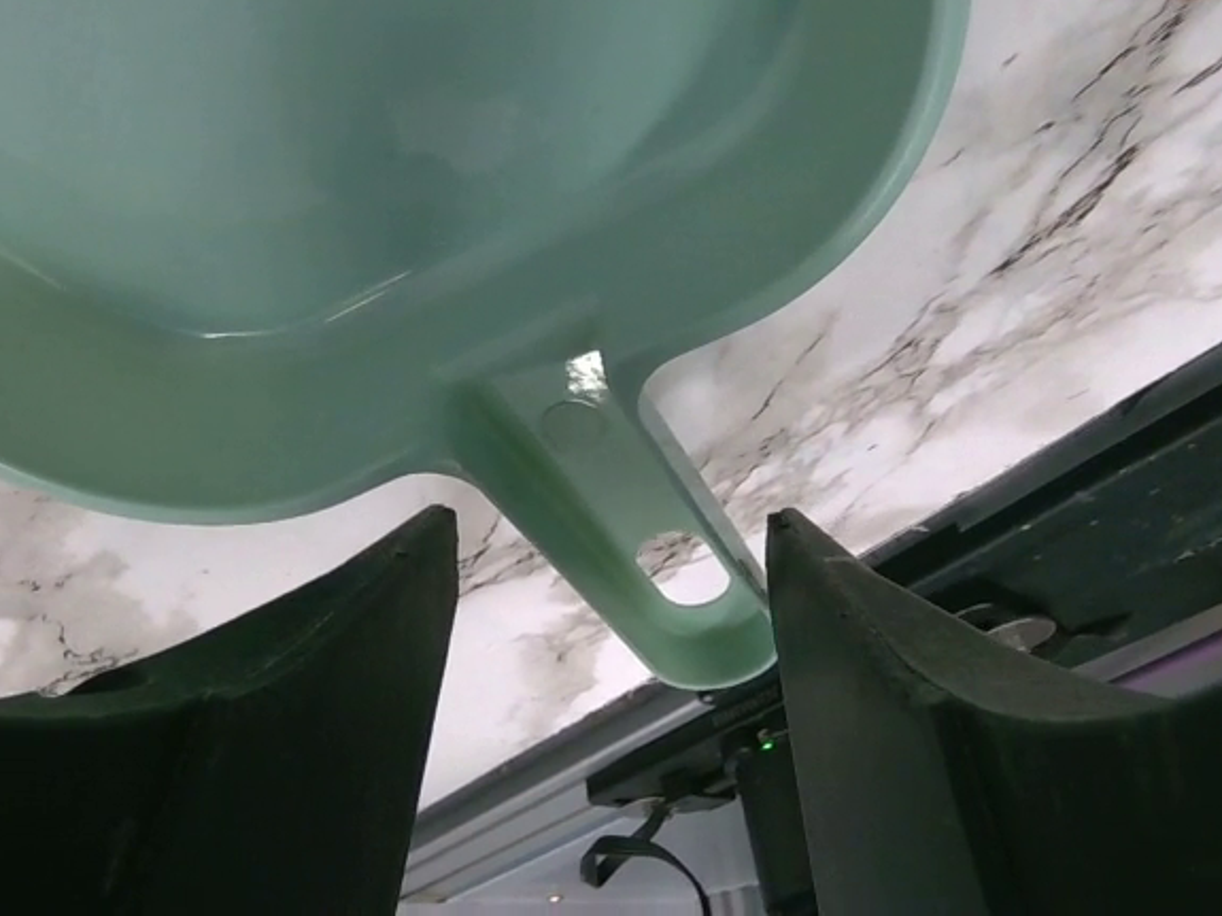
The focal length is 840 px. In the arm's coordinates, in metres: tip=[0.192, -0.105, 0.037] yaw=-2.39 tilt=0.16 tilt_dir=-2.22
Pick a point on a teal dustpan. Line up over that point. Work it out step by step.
Teal dustpan: pixel (360, 192)
Going straight down, the gripper lands at: (612, 520)
Error right in the image ≈ -0.032 m
Error up in the image ≈ 0.056 m
Image right, in the arm's axes = (cos(yaw), sin(yaw)) = (cos(-2.39), sin(-2.39)) = (-0.731, -0.683)
Image up, in the arm's axes = (-sin(yaw), cos(yaw)) = (0.683, -0.731)
Move = error right * image right + error up * image up = -0.032 * (-0.731, -0.683) + 0.056 * (0.683, -0.731) = (0.062, -0.019) m
New position = tip + move = (0.192, -0.105) + (0.062, -0.019) = (0.254, -0.124) m
Length of the move = sqrt(0.062^2 + (-0.019)^2) = 0.065 m
Lined up already (within 0.02 m)? 0.065 >= 0.02, so no
